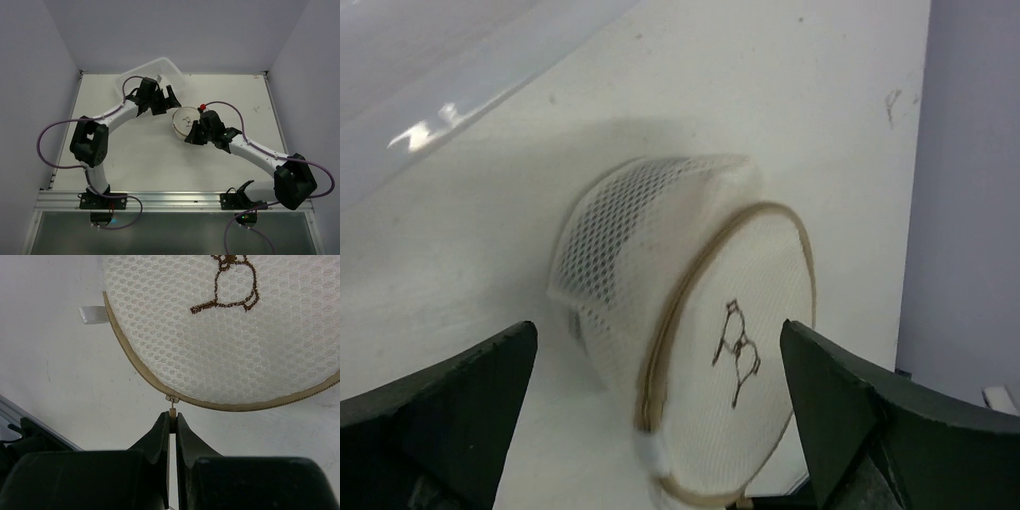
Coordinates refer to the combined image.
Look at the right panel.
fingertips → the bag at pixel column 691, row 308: 1 inch
